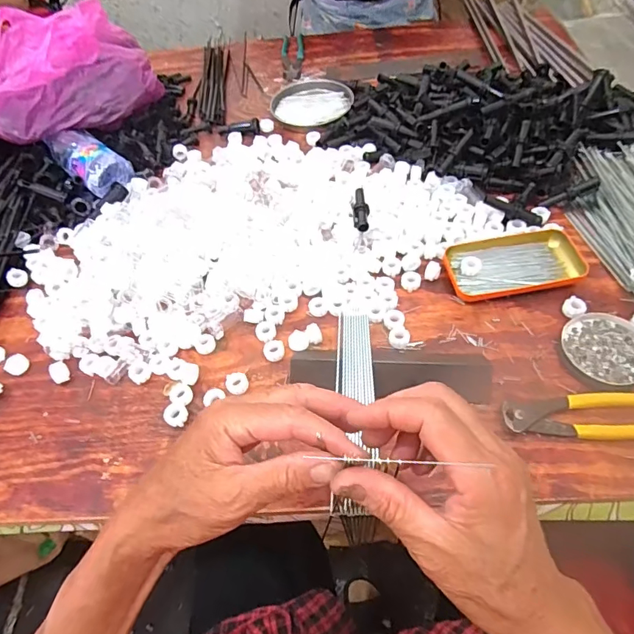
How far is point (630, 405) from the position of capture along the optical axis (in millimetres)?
431

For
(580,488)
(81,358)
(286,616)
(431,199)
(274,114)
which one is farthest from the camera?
(274,114)

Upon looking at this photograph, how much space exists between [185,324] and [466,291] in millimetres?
314

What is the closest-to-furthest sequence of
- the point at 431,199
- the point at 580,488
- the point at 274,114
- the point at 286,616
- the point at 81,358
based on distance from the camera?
1. the point at 580,488
2. the point at 286,616
3. the point at 81,358
4. the point at 431,199
5. the point at 274,114

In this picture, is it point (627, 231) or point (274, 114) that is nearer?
point (627, 231)

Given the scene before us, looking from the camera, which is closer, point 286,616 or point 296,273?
point 286,616

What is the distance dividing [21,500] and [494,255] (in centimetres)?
55.1

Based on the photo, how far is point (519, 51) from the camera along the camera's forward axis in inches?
30.82

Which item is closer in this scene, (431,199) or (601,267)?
(601,267)

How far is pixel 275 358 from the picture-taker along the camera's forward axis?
0.495 m

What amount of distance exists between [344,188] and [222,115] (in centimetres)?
30.1

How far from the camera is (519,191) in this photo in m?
0.599

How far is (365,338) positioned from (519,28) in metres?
0.715

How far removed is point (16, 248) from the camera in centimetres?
61.3

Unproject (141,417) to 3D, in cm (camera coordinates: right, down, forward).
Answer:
(-18.0, 10.3, 47.8)

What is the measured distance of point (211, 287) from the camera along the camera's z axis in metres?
0.535

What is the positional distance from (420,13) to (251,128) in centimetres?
71.5

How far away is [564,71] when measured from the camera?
2.421 ft

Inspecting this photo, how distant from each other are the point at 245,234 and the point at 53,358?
256 mm

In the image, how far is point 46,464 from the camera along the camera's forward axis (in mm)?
456

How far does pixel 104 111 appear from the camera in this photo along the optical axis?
0.682 m

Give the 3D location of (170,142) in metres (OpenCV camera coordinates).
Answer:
(-0.228, -0.270, 0.724)

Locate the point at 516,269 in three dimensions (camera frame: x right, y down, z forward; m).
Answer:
(0.226, -0.054, 0.530)
